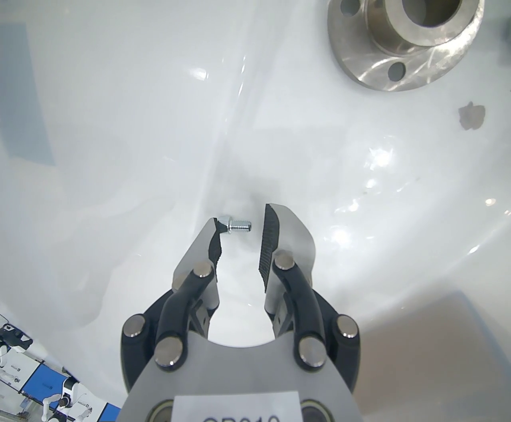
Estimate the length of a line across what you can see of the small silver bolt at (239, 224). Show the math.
True size ≈ 2.0 cm
Endpoints: (223, 224), (251, 224)
Size in pixels = 251 - 223 = 28 px
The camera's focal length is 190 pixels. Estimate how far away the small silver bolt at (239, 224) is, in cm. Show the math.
Depth = focal length * true size / size in pixels = 190 * 2.0 / 28 = 13.6 cm
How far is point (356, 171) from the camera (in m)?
0.11
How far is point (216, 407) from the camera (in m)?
0.05
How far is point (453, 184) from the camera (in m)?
0.10
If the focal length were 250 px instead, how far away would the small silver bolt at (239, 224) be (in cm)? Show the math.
Depth = focal length * true size / size in pixels = 250 * 2.0 / 28 = 17.9 cm
